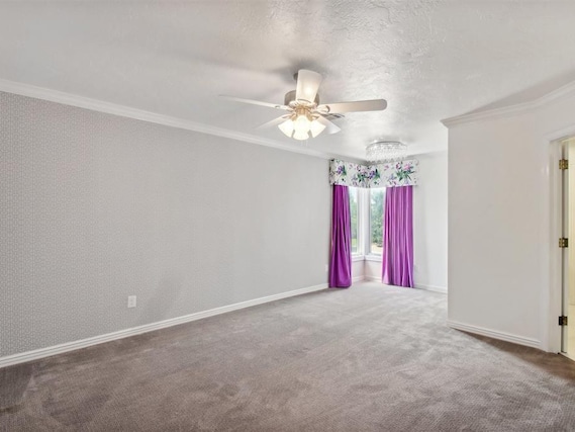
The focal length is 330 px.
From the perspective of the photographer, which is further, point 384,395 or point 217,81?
point 217,81

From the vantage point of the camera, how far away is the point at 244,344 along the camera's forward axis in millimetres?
3391

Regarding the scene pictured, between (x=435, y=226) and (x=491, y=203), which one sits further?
(x=435, y=226)

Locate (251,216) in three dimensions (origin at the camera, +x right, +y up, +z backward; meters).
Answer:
(-0.52, 0.00, -4.81)

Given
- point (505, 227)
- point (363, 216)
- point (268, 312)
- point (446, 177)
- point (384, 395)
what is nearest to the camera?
point (384, 395)

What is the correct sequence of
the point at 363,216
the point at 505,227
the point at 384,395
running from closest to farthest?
the point at 384,395, the point at 505,227, the point at 363,216

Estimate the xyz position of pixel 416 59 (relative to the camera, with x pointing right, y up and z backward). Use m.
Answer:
(0.94, 1.13, -2.36)

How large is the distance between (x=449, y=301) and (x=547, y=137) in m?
2.03

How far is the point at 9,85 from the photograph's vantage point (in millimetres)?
2944

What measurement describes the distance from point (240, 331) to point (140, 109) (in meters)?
2.68

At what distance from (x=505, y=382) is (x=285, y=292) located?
10.8ft

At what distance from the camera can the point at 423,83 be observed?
2.78 meters

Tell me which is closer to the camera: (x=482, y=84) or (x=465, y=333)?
(x=482, y=84)

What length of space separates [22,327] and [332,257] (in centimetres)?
441

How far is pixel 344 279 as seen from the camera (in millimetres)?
6096

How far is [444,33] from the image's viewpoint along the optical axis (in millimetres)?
2029

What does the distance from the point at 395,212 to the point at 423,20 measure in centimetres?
471

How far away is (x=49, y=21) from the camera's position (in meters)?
2.07

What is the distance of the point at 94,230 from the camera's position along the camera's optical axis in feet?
11.3

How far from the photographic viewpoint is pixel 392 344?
10.9 ft

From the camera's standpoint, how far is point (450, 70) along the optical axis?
99.2 inches

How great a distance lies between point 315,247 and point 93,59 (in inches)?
166

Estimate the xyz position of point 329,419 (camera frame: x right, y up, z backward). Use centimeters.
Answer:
(28, -131, -213)
